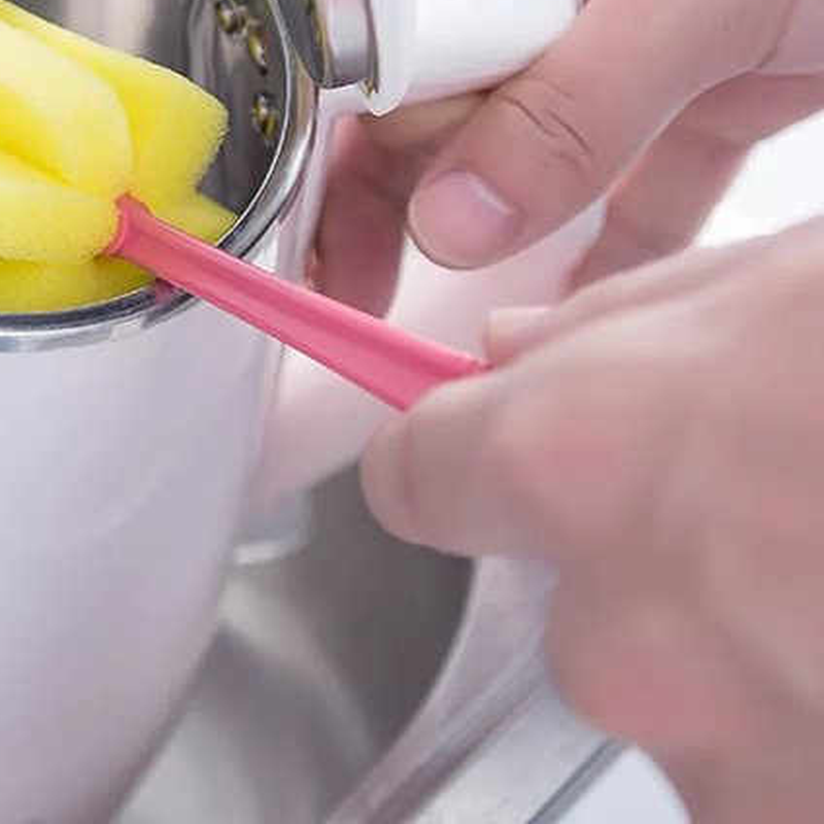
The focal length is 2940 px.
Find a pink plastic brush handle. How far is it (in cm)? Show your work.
Position in the image: (290, 313)
Endpoints: (119, 228), (477, 372)
Apparent size = sqrt((477 - 119)^2 + (372 - 228)^2) = 386 px
Actual size: about 5.9 cm
Distance from the camera = focal length * actual size / apparent size = 2940 * 5.9 / 386 = 44.9 cm
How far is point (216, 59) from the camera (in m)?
0.509
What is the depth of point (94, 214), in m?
0.459
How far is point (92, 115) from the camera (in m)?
0.466
